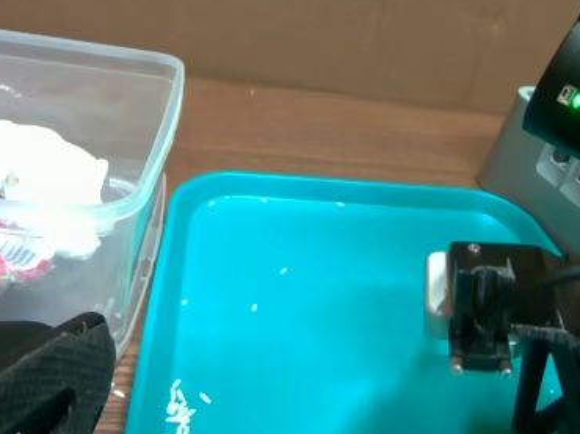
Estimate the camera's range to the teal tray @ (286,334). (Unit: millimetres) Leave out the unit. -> 298
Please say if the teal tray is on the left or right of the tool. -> left
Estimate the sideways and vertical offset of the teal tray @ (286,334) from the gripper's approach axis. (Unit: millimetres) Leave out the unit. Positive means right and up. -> -42, -150
